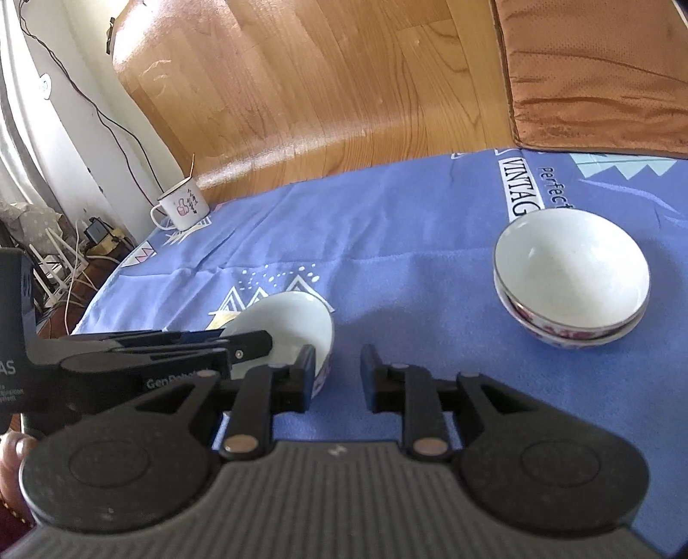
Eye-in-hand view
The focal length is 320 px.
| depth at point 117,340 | 17 centimetres |
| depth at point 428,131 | 44 centimetres |
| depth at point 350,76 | 44 centimetres |
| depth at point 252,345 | 19 centimetres |
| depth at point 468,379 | 8 centimetres |
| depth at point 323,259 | 31 centimetres |
